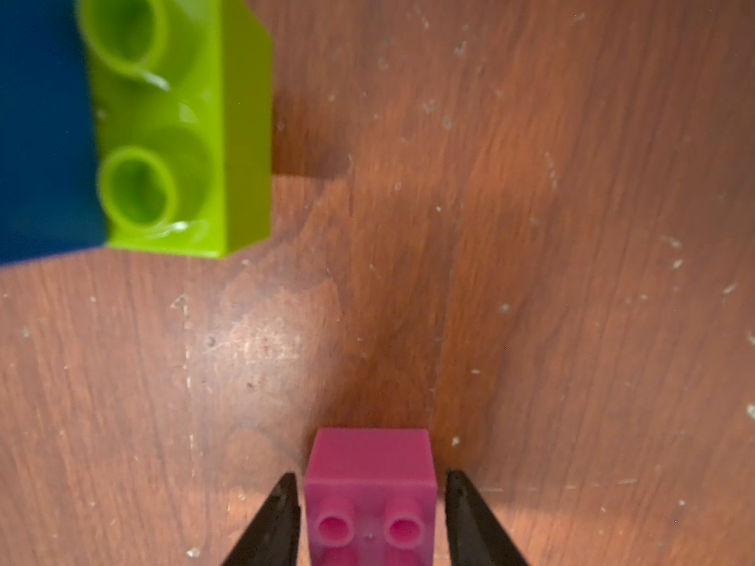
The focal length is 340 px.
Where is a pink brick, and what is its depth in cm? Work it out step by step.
Pixel: (369, 520)
Opposite edges: (306, 513), (435, 515)
Size in the image = √((435 − 306)² + (515 − 513)²) = 129 px
Real size ≈ 3.1 cm
Distance = focal length × real size / size in the image = 340 × 3.1 / 129 = 8.2 cm
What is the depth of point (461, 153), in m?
0.080
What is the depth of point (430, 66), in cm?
7.6
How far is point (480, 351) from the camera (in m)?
0.093
